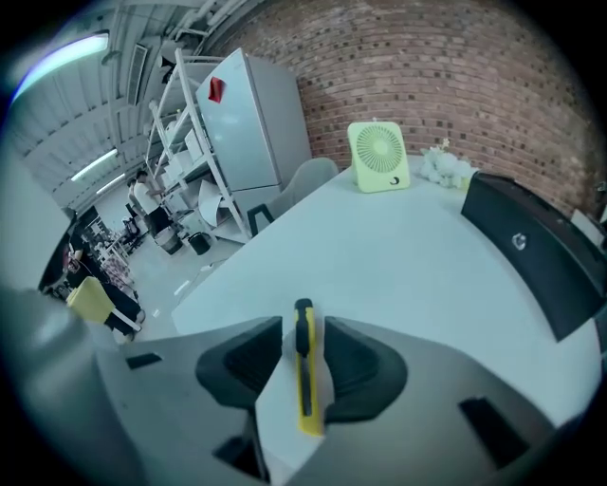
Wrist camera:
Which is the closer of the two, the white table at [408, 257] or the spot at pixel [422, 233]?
The white table at [408, 257].
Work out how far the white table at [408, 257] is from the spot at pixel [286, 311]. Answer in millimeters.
~144 millimeters.
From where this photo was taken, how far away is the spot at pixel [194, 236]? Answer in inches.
~66.5 inches.
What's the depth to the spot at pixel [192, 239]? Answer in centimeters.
~166.4 centimeters.
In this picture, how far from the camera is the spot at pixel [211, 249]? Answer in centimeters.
~182.6 centimeters.
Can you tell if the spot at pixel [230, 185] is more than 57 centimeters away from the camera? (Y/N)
Y.
